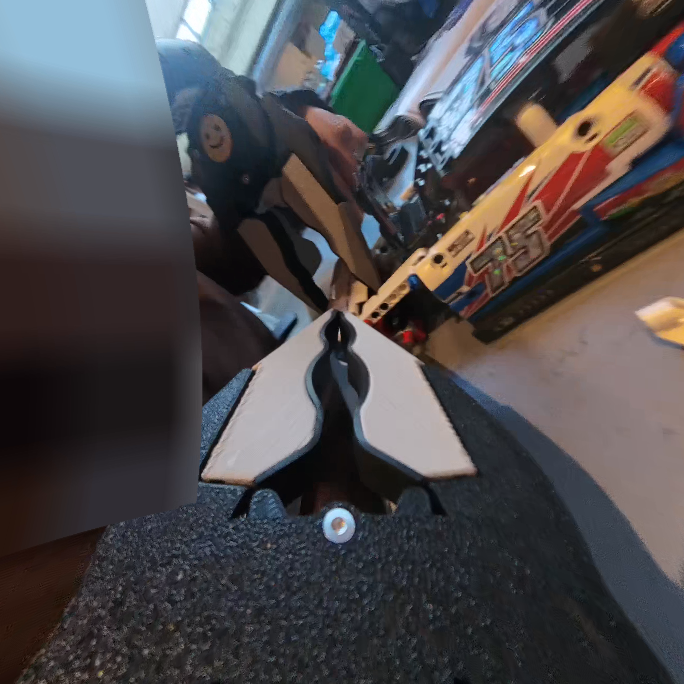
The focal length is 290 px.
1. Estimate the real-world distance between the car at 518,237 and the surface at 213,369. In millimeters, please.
About 289 millimeters
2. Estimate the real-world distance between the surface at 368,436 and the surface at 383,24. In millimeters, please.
About 790 millimeters
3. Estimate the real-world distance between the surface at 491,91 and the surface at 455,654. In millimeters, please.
About 167 millimeters
